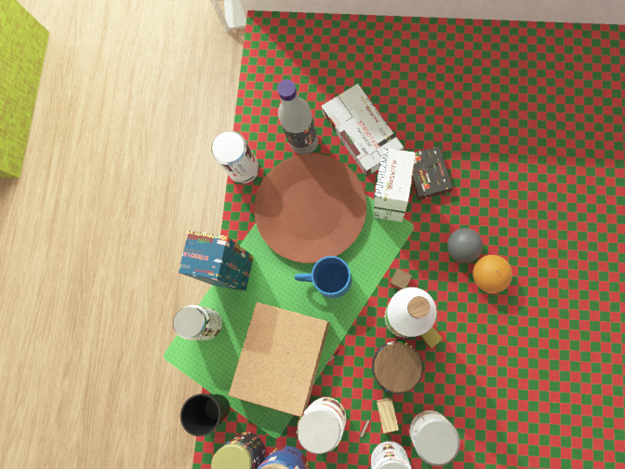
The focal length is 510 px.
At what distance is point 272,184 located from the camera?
1.047 meters

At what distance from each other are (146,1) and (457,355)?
173.0 cm

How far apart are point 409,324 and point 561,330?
0.377 metres

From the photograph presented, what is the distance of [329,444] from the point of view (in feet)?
2.658

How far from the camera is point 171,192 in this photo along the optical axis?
1793 mm

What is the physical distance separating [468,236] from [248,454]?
0.538 m

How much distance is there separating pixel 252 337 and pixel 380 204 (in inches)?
13.17

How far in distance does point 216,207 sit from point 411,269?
94.0cm

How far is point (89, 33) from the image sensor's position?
1955 millimetres

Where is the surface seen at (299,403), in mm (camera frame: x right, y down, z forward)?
(-21, 298, 909)

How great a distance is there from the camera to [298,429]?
82.1 cm

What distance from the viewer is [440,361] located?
957 millimetres

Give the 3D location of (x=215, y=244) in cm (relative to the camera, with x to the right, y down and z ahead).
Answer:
(-15.6, 1.6, 84.6)

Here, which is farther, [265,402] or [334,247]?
[334,247]

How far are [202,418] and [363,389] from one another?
299mm

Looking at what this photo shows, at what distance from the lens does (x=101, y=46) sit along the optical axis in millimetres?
1938

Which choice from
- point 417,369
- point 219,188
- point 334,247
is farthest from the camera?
point 219,188

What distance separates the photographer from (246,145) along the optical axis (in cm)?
96.5

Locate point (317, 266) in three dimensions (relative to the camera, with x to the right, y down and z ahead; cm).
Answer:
(1.0, 6.0, 95.5)

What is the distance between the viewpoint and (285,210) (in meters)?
1.045

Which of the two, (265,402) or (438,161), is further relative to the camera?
(438,161)

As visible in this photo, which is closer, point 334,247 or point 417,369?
point 417,369

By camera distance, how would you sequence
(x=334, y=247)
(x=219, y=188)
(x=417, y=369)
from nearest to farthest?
(x=417, y=369), (x=334, y=247), (x=219, y=188)
